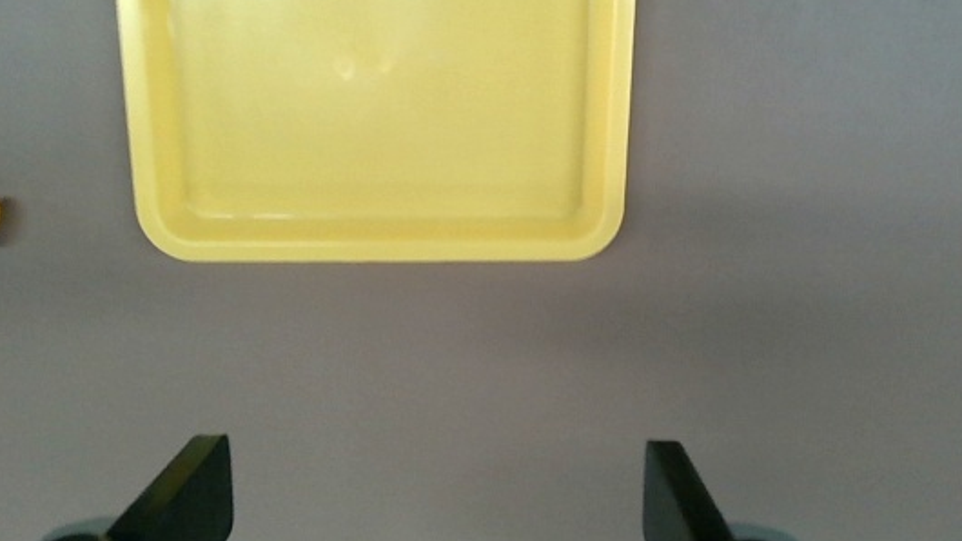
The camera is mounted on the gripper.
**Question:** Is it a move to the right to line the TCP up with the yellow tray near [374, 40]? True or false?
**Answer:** false

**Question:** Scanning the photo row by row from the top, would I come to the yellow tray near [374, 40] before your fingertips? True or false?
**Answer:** true

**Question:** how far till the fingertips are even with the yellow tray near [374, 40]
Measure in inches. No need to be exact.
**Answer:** 14

